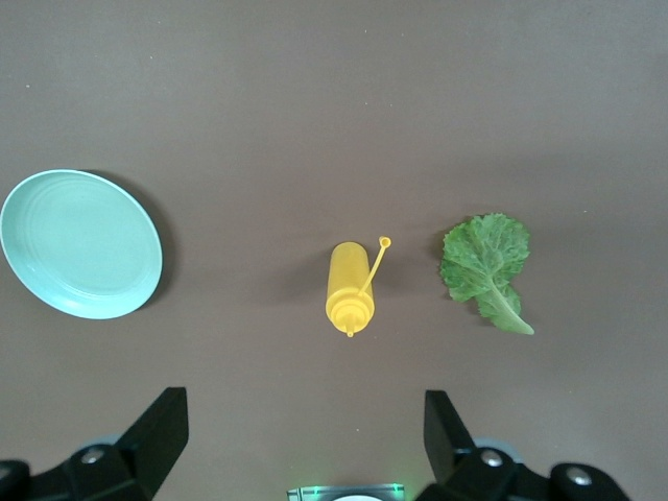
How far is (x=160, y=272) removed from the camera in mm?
514

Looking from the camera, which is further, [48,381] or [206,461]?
[206,461]

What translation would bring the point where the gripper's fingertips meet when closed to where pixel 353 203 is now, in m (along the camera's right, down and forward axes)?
(0.031, -0.120, 0.335)

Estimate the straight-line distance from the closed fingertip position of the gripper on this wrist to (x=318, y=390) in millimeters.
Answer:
463

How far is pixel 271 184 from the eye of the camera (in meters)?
0.491

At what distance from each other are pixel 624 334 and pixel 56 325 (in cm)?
80.1

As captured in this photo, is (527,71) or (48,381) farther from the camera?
(48,381)

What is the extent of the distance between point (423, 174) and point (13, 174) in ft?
1.649

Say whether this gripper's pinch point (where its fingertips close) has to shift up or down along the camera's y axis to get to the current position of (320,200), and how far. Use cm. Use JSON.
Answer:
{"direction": "up", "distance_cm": 12.3}

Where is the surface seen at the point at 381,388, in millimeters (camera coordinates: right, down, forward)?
(67, 203, 599)

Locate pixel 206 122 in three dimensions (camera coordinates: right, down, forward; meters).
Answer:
(-0.151, -0.150, 0.467)

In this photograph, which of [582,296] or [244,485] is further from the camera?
[244,485]

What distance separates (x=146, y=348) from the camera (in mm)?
579

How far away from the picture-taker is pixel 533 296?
54.3 cm

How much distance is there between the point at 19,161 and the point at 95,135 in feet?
0.345

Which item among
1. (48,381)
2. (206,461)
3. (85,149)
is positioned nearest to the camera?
(85,149)

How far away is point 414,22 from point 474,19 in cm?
6.3

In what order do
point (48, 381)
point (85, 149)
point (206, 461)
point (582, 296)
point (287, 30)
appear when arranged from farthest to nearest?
point (206, 461) → point (48, 381) → point (582, 296) → point (85, 149) → point (287, 30)

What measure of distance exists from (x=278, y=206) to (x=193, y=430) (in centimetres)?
39.5

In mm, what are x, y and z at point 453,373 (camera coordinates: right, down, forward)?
(171, 177, 588)

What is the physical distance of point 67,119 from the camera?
0.468 meters

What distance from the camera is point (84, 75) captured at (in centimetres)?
45.1

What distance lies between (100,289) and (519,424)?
0.643 m

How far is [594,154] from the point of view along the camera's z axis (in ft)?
1.555

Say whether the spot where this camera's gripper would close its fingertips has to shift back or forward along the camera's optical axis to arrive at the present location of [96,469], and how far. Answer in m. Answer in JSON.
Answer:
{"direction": "back", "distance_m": 0.063}

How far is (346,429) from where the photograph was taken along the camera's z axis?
62.8cm

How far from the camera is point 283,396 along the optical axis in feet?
1.991
